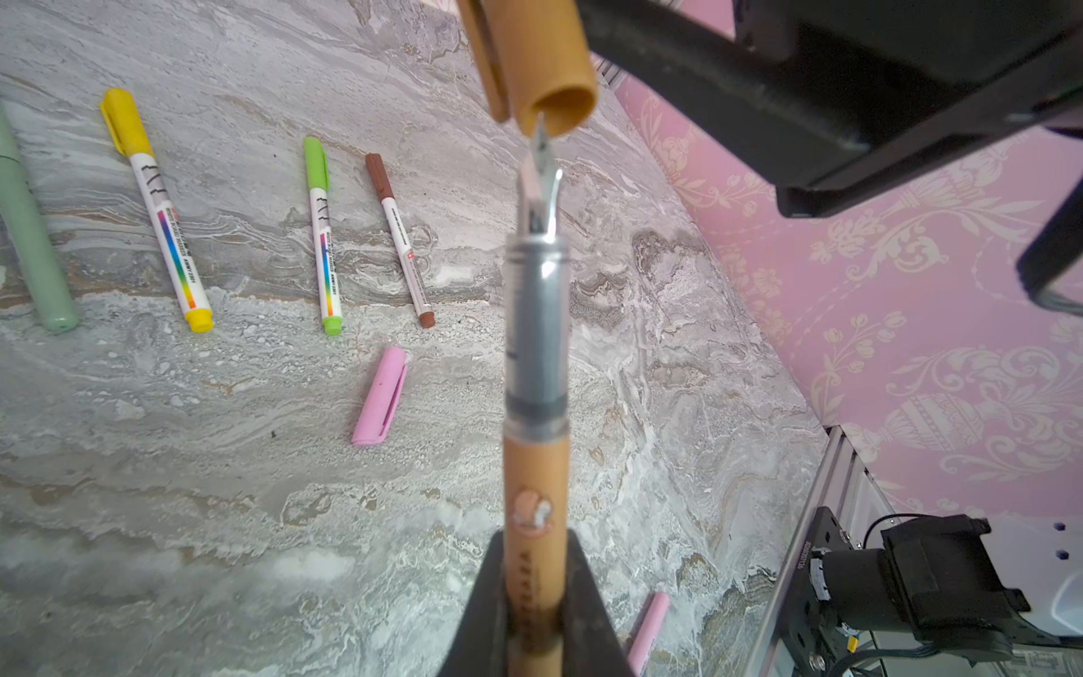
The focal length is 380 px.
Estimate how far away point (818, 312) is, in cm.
61.0
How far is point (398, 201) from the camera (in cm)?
30.5
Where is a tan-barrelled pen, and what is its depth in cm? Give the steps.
Pixel: (536, 259)
Endpoints: (505, 400), (567, 400)
Size in pixels = 567 - 505 = 62 px
Actual size ~ 1.0 cm
Depth = focal length * actual size / size in pixels = 380 * 1.0 / 62 = 6.1 cm
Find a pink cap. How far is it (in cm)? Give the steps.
Pixel: (378, 412)
Endpoints: (366, 445), (400, 349)
Size in pixels = sqrt((400 - 366)**2 + (445 - 349)**2) = 102 px
Actual size ~ 5.6 cm
Depth = focal length * actual size / size in pixels = 380 * 5.6 / 102 = 20.9 cm
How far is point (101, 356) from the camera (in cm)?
16.9
